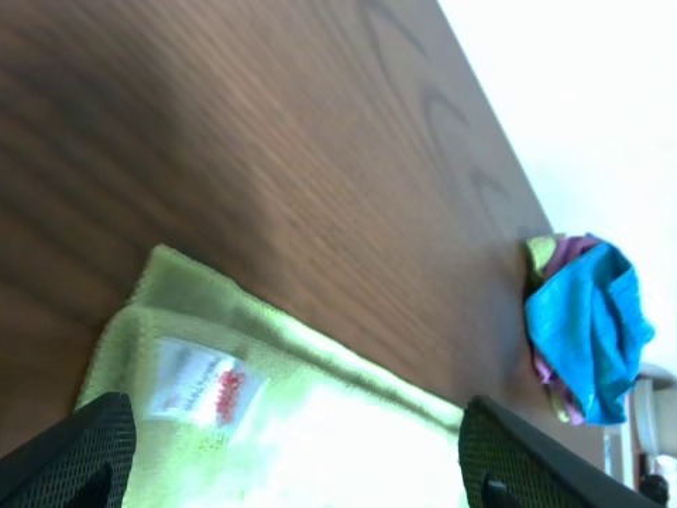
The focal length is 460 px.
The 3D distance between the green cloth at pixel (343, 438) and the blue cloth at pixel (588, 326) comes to 35.5 centimeters.
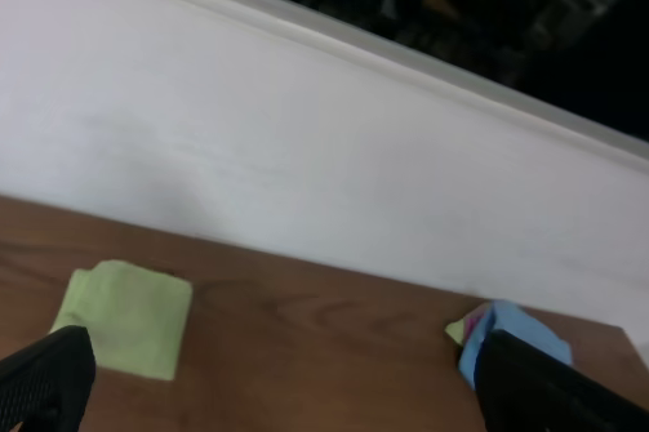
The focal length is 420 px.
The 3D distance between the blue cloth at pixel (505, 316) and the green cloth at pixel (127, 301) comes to 61.5 centimeters.
